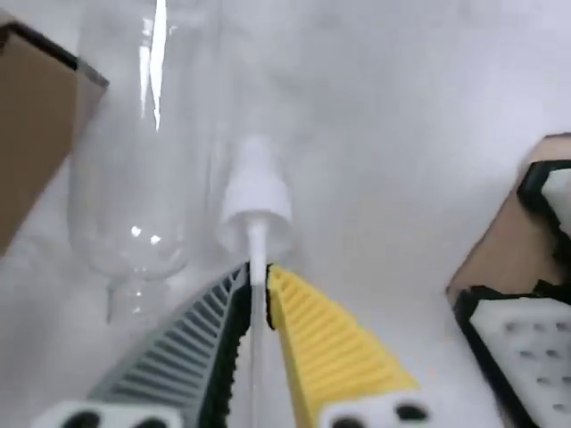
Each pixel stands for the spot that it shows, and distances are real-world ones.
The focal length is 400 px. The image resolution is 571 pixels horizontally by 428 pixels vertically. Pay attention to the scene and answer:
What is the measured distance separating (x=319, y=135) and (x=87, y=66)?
0.094 metres

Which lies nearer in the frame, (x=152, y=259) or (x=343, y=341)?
(x=343, y=341)

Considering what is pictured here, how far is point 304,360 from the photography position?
0.299ft

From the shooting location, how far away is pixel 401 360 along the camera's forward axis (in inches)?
5.91

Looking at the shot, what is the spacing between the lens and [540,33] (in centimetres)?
15.7

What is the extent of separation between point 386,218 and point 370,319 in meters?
0.038

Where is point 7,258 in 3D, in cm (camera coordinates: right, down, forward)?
(-10.7, 1.7, 15.4)

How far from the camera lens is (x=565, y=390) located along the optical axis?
13.2cm

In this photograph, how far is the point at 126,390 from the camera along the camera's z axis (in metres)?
0.079

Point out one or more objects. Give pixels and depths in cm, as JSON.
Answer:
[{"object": "uncapped bottle", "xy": [135, 187], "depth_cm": 15.4}]

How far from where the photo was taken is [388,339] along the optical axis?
150 millimetres

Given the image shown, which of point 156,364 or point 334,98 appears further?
point 334,98

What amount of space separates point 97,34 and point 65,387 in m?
0.136

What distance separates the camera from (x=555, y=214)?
0.478 feet

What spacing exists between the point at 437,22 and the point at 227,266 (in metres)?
0.125

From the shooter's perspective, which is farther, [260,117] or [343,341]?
[260,117]

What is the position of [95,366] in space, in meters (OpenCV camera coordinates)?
(-0.071, 0.057, 0.151)

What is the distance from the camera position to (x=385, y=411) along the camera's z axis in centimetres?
7.4
